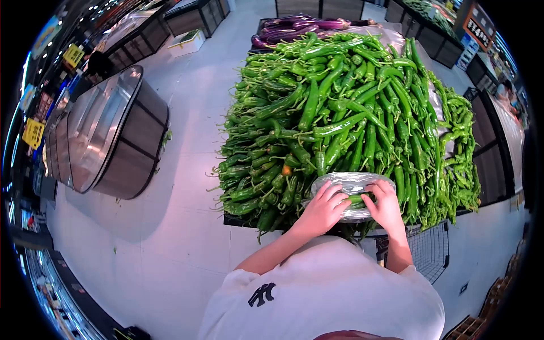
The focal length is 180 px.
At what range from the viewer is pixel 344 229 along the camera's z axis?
1.701 feet

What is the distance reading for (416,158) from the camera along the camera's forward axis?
425 mm

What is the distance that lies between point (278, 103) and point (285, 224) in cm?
39.6

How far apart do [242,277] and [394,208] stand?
0.400m

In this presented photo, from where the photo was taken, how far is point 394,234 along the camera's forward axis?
325 mm

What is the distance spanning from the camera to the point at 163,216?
1541 millimetres

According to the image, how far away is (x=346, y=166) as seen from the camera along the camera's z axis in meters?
0.528

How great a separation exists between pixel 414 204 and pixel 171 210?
6.291 feet

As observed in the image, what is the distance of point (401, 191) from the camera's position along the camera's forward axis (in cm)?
46.4

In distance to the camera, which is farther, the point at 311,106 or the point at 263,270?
the point at 311,106

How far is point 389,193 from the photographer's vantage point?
13.75 inches

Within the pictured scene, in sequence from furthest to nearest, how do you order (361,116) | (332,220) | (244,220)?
1. (244,220)
2. (361,116)
3. (332,220)

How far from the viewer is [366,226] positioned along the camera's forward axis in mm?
501

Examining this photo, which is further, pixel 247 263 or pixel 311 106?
pixel 311 106

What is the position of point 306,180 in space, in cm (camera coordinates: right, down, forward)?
(11.2, 3.6, 52.6)

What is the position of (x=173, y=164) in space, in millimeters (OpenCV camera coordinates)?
(-1086, -41, 1754)

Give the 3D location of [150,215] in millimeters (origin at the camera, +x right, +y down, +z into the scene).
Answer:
(-1328, 527, 1559)

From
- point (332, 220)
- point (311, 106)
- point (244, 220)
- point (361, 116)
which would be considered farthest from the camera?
point (244, 220)

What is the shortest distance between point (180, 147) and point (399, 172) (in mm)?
2059

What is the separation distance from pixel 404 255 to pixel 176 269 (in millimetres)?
1920

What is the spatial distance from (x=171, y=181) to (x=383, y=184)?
188.1 centimetres

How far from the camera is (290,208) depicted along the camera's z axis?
553 mm
